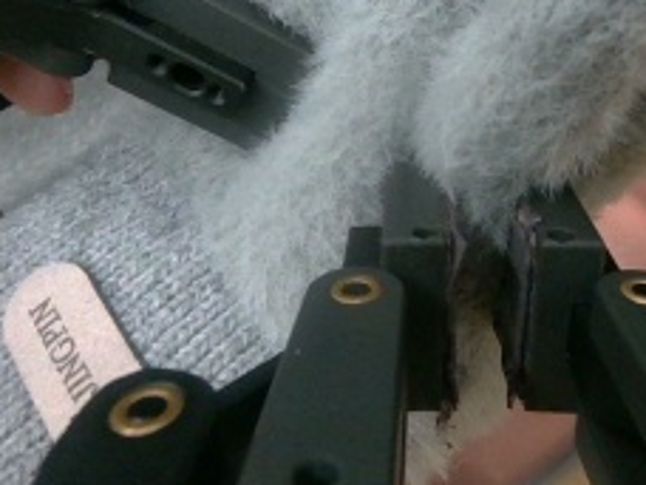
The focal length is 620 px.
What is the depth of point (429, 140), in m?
0.090
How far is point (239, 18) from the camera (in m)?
0.097
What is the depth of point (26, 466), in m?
0.261
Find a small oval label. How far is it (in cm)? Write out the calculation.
Pixel: (66, 344)
Endpoints: (19, 370), (112, 315)
Apparent size = √((112 − 19)² + (370 − 315)²) = 108 px
True size ≈ 4.7 cm
Depth = focal length × true size / apparent size = 620 × 4.7 / 108 = 27.0 cm
